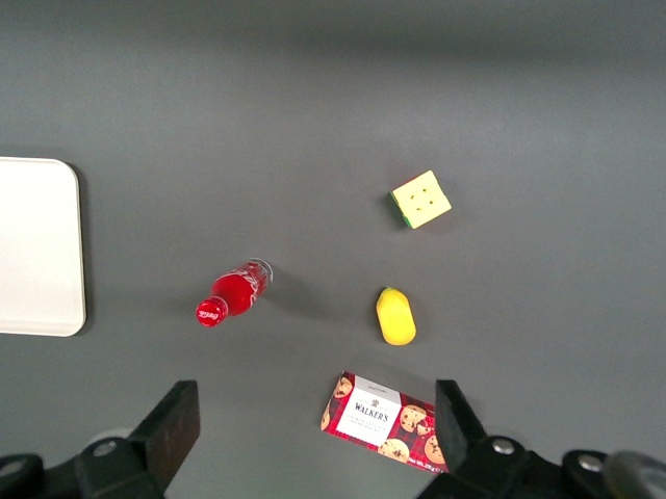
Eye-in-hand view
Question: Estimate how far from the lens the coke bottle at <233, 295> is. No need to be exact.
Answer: around 47 cm

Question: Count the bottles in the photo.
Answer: One bottle

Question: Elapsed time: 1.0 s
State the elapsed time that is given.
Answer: The elapsed time is 1.0 s.

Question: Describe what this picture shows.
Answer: A gray surface holds a small red bottle, a yellow lemon-like object, a yellow block with small holes, a red Walkers cookie box and a white tray-like object, with black gripper parts at the bottom edge.

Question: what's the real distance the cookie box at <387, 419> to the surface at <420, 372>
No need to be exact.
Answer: around 9 cm

